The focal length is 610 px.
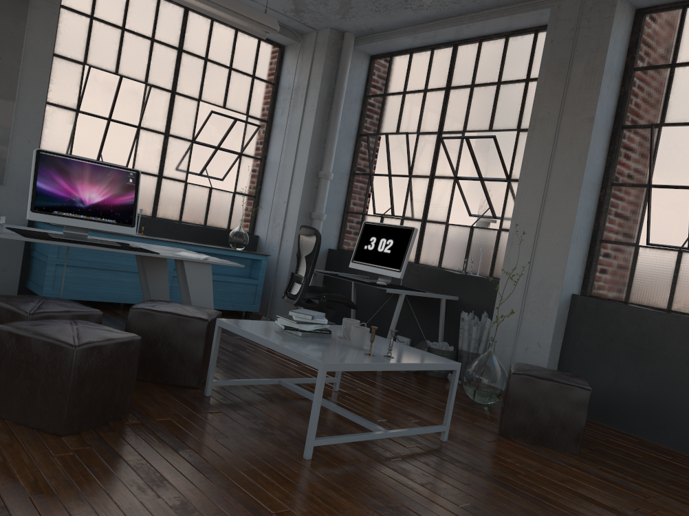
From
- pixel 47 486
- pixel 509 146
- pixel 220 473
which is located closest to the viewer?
pixel 47 486

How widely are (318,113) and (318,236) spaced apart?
7.35 ft

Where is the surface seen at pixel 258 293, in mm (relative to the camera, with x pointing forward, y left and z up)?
(6637, 941, -391)

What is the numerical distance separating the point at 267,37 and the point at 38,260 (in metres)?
3.56

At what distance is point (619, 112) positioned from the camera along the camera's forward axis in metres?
4.79

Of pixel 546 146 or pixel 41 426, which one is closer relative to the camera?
pixel 41 426

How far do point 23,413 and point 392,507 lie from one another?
5.18 ft

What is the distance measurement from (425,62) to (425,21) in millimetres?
501

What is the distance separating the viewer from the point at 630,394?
434 cm

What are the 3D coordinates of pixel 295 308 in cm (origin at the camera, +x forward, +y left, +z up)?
(686, 55, -57)

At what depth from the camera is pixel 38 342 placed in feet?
8.26

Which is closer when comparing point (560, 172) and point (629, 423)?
point (629, 423)

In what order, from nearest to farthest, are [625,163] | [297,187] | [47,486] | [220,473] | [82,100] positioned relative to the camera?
1. [47,486]
2. [220,473]
3. [625,163]
4. [82,100]
5. [297,187]

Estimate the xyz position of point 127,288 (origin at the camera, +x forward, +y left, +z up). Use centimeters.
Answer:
(570, 203, -28)

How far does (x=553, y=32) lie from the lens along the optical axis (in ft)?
16.4

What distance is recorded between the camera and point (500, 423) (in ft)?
12.2

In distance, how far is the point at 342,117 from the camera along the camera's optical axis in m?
6.94

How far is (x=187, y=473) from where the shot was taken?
2.35m

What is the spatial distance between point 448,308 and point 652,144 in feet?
7.10

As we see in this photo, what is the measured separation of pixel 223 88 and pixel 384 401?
4356 millimetres

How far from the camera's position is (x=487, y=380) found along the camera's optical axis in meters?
4.29

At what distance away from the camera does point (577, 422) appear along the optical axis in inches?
139

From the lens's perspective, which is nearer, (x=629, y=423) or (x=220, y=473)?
(x=220, y=473)
